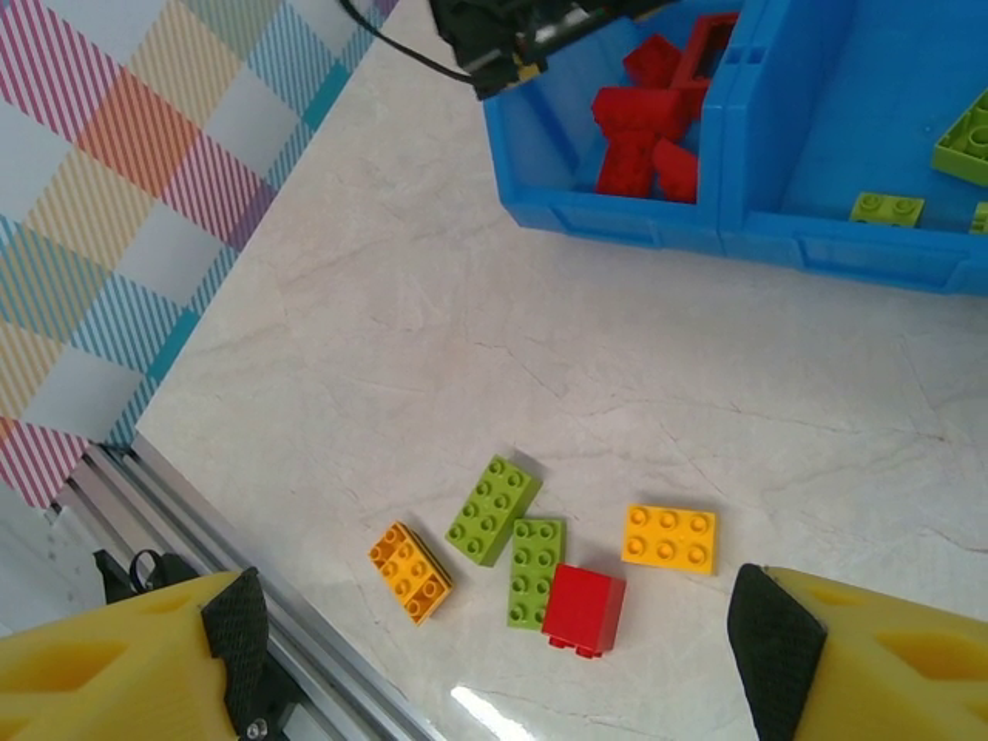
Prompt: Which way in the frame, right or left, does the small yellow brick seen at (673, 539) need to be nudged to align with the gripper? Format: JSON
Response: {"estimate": "left"}

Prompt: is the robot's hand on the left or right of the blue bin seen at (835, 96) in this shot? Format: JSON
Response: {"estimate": "left"}

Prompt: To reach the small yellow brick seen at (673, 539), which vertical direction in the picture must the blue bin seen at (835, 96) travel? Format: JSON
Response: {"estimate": "down"}

